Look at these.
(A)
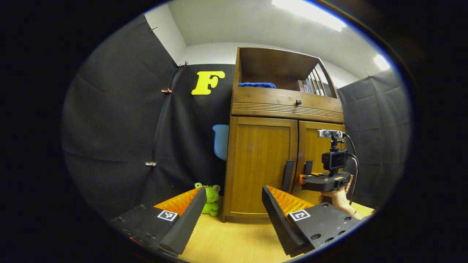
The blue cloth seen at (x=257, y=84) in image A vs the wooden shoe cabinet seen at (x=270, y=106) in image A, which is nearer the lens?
wooden shoe cabinet
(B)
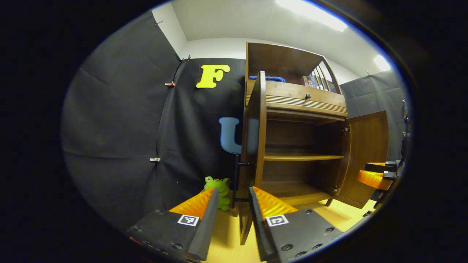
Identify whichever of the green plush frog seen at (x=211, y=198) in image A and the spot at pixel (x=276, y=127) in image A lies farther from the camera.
green plush frog seen at (x=211, y=198) in image A
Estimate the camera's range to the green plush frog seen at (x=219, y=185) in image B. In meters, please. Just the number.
0.554
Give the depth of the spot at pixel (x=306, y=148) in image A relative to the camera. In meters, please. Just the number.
0.417
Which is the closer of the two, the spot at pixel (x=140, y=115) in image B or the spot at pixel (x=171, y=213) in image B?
spot at pixel (x=171, y=213) in image B
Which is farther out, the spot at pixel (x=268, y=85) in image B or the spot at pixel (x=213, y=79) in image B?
spot at pixel (x=213, y=79) in image B
